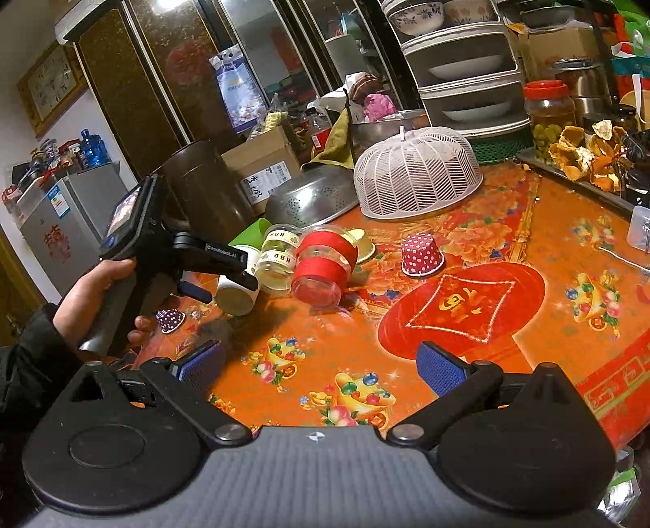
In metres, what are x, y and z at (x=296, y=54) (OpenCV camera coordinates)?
(-0.097, -0.884, 1.003)

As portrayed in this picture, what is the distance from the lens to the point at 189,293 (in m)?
0.324

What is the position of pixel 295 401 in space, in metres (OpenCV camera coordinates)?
(-0.022, 0.115, 0.249)

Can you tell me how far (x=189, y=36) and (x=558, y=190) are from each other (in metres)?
1.370

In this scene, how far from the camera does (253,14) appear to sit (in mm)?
892

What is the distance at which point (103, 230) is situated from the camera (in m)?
1.270

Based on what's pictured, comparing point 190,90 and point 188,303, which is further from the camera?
point 190,90

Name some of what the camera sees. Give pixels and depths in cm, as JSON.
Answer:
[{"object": "glossy tablecloth", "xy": [399, 386], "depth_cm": 22.0}]

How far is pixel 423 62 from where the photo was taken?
1.581 feet

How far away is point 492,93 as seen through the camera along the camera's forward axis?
425mm

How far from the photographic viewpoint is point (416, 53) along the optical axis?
1.519 feet

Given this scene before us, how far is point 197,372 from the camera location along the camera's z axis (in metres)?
0.102

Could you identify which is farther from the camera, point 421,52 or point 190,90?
point 190,90

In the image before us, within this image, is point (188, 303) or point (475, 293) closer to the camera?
point (475, 293)

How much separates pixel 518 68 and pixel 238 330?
0.661m

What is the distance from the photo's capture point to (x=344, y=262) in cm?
32.2

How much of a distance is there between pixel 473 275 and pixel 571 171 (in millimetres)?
245

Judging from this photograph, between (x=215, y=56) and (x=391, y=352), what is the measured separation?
1.285 meters
